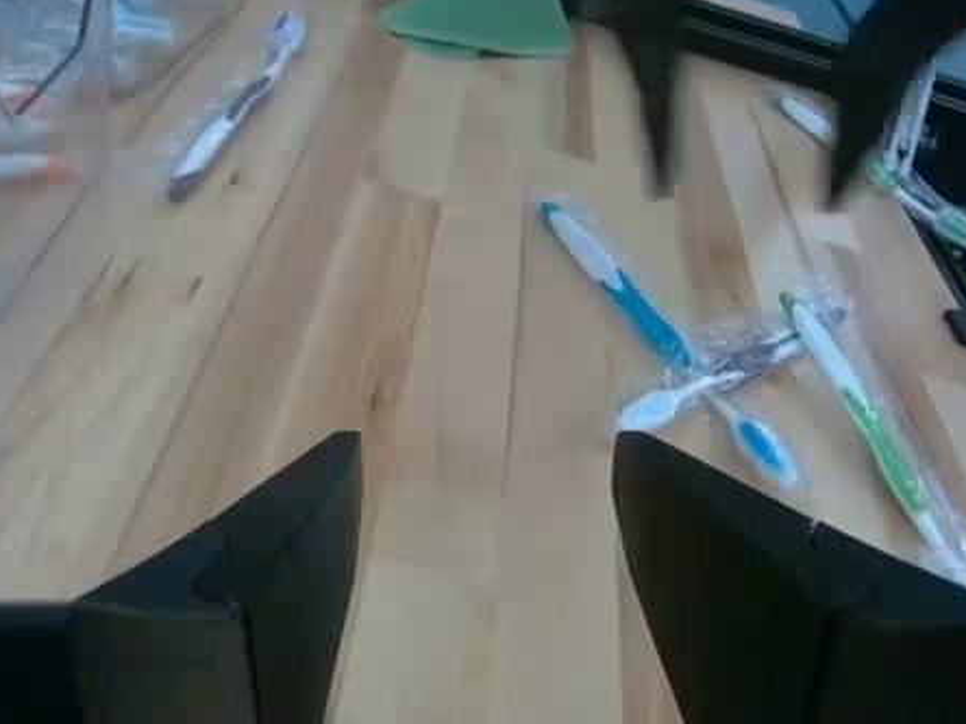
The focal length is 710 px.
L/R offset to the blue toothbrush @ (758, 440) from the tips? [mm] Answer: For the blue toothbrush @ (758, 440): 123 mm to the right.
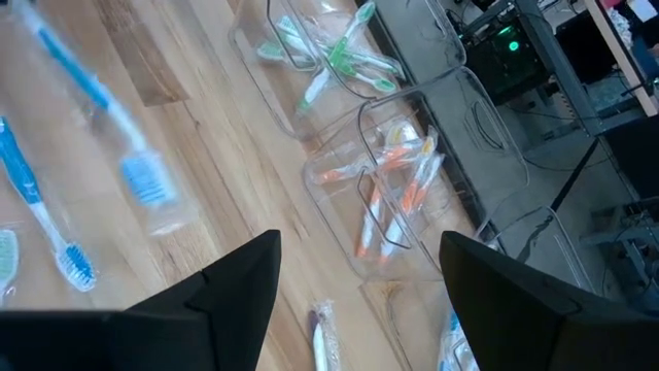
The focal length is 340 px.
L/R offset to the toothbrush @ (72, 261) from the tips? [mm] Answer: For the toothbrush @ (72, 261): 171 mm to the left.
